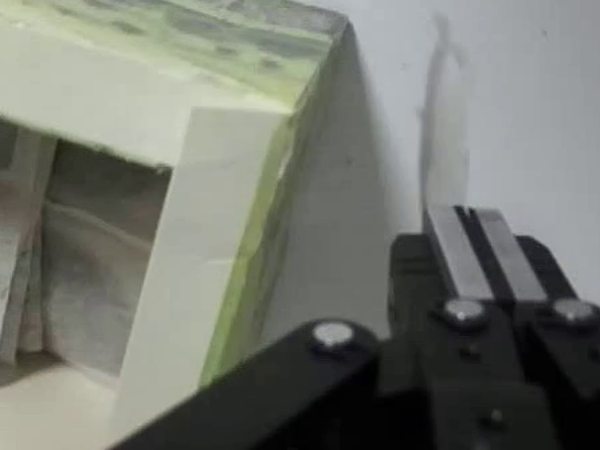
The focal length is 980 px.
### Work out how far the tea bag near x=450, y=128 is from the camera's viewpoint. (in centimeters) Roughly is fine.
~31 centimeters

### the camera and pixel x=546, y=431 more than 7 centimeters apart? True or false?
true

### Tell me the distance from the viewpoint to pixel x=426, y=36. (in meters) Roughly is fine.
~0.30 meters

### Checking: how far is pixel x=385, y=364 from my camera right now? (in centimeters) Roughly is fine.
~13 centimeters

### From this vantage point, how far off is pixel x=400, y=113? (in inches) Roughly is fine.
~12 inches

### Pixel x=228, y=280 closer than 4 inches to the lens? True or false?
false

